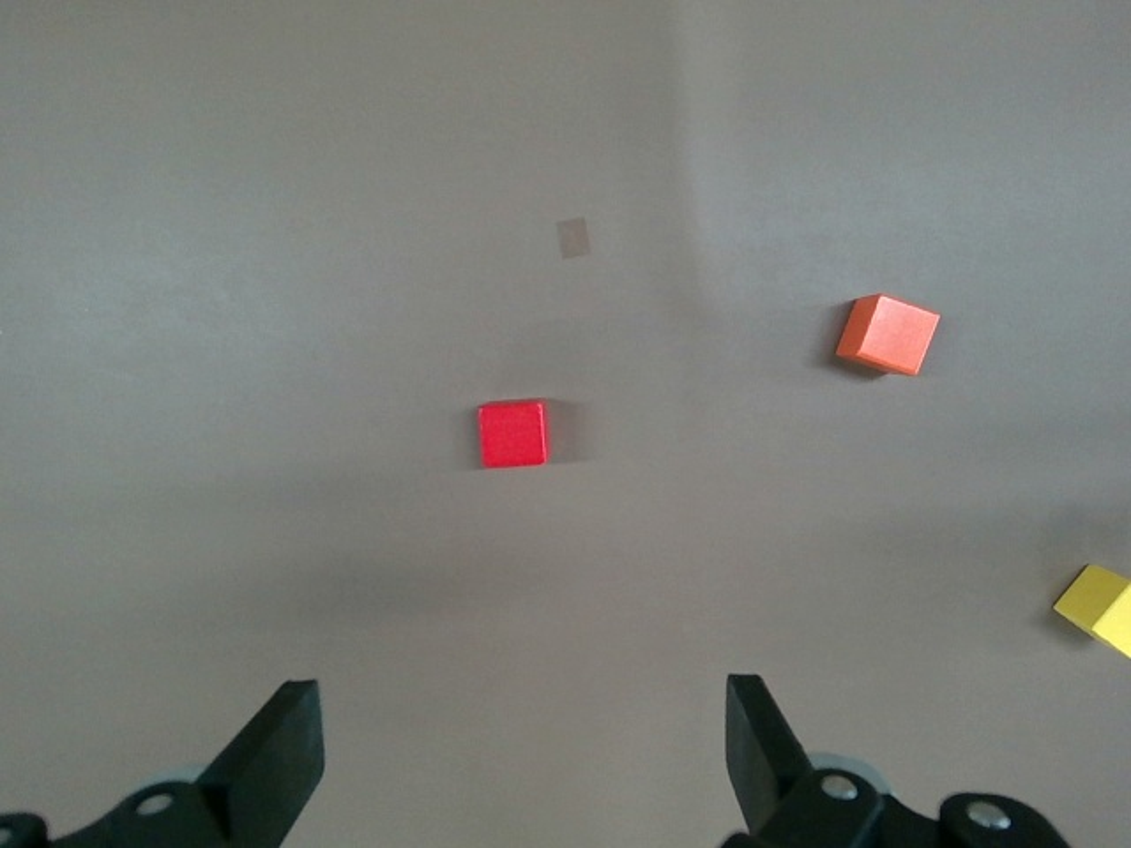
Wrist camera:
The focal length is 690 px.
[request] If the robot grabbed the yellow cube near (1100, 612) when it meant to grab the orange cube near (888, 336), did it err to the left or right?
[reply] Right.
[request] Name the side of the yellow cube near (1100, 612) where the orange cube near (888, 336) is, right or left.
[reply] Left.
[request] If you cropped rows off the bottom of the photo one at a time, which of the orange cube near (888, 336) or the yellow cube near (1100, 612) would disappear first?
[reply] The yellow cube.
[request] With y measured downward from the top of the image, whose center has the lower y number, the orange cube near (888, 336) or the yellow cube near (1100, 612)?
[reply] The orange cube.
